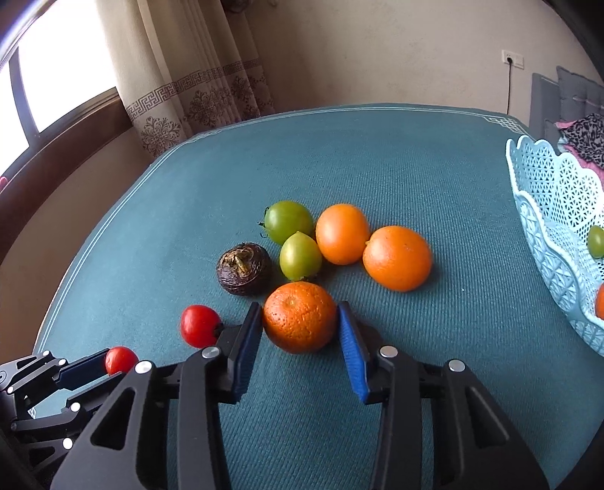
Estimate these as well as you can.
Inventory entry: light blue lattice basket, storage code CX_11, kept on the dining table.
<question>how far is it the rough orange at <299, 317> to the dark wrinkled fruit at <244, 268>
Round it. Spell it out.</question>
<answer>six centimetres</answer>
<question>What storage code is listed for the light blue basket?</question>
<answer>CX_11</answer>
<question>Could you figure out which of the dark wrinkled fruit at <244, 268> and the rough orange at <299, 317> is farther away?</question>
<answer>the dark wrinkled fruit</answer>
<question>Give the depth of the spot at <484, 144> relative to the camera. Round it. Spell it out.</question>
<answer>twenty-two centimetres</answer>
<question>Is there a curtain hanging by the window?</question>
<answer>Yes, a beige patterned one.</answer>
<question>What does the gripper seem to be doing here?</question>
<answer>Picking up an orange fruit from the table.</answer>
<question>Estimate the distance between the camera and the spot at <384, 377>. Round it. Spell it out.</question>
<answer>seven centimetres</answer>
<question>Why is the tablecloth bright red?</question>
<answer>It isn't red; it's blue-green.</answer>
